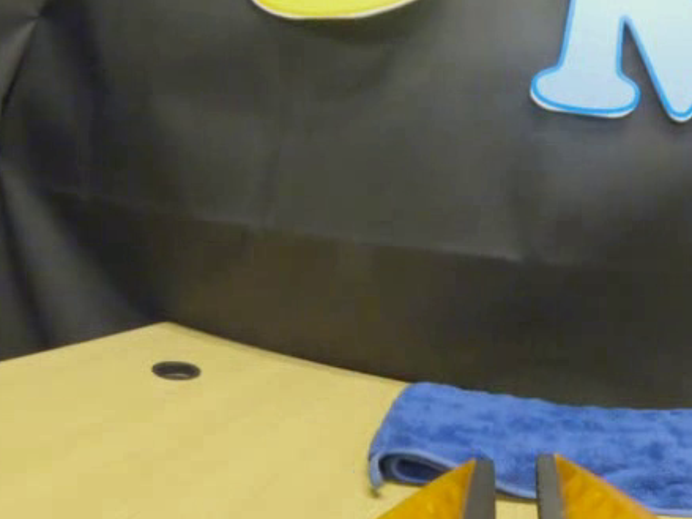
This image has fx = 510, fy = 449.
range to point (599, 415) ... 18.2in
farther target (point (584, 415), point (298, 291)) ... Point (298, 291)
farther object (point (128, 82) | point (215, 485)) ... Point (128, 82)
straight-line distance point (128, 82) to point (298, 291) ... 17.0in
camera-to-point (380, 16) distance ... 23.5in
